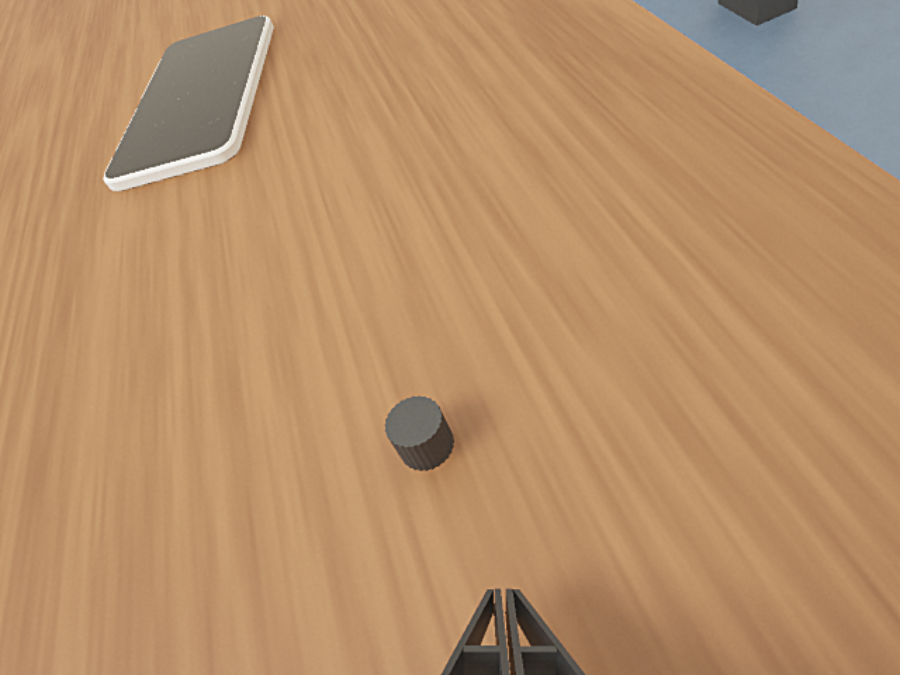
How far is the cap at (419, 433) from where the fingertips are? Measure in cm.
Close to 5 cm.
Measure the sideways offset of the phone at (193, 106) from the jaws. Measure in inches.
For the phone at (193, 106): 6 in left.
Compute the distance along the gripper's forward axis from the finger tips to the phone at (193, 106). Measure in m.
Roughly 0.27 m ahead of the tips.
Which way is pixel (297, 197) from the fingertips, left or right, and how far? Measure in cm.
8 cm left, more or less.
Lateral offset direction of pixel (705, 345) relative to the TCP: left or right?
I'm going with right.
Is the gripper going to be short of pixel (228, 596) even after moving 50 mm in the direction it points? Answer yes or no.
No
